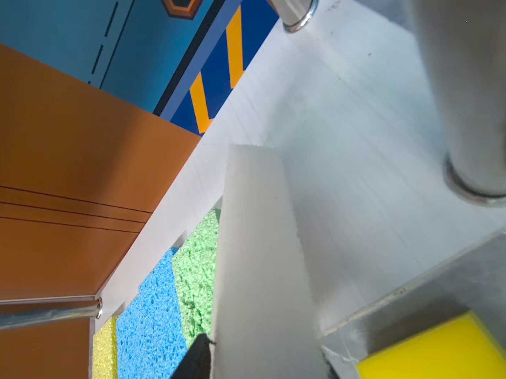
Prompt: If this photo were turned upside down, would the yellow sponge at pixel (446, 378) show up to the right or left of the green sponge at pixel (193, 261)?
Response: left

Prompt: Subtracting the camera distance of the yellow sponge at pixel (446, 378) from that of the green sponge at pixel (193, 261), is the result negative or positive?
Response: positive

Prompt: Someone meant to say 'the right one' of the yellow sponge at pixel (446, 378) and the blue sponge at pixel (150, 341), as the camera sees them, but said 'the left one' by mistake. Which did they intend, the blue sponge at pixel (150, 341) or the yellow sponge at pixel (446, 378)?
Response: the yellow sponge

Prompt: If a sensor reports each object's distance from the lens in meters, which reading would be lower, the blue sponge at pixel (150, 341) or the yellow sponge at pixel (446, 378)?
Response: the yellow sponge

